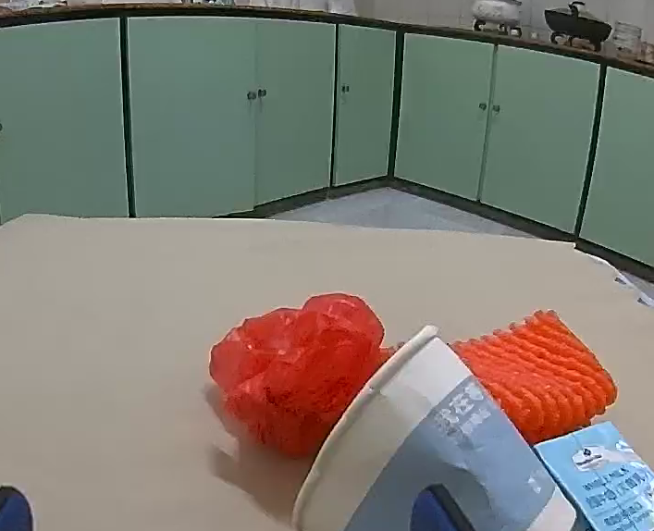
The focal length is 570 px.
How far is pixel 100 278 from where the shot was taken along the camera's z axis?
0.38 m

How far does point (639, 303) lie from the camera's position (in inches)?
16.05

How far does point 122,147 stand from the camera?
160.2 cm

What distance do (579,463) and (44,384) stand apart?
0.25 m

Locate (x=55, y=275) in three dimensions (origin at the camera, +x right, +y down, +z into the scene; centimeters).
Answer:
(-19.5, 0.3, 37.9)

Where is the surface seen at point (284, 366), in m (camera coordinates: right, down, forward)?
(-0.016, 0.037, 0.208)

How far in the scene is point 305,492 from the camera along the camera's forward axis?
0.17 m

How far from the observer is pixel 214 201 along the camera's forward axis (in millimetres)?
1909

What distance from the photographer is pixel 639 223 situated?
1.94 metres

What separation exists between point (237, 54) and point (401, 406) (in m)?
1.82

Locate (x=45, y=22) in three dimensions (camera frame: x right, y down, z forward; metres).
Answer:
(-0.709, -0.681, 1.294)

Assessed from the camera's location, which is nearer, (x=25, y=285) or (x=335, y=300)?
(x=335, y=300)

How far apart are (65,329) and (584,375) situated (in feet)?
0.93

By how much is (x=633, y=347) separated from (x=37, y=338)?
0.38m

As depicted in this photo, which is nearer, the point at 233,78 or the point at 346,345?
the point at 346,345

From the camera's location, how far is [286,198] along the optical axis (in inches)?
86.23

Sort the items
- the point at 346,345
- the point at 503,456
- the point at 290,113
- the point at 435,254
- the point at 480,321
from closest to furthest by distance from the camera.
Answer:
the point at 503,456, the point at 346,345, the point at 480,321, the point at 435,254, the point at 290,113

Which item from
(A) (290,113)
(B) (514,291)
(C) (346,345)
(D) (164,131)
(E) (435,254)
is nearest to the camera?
(C) (346,345)

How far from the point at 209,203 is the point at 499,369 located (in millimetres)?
1745

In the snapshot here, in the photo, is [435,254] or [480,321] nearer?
[480,321]

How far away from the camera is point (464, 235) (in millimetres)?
505

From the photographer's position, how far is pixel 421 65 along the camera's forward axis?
2.41 metres

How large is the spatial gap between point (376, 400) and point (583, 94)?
2179 millimetres
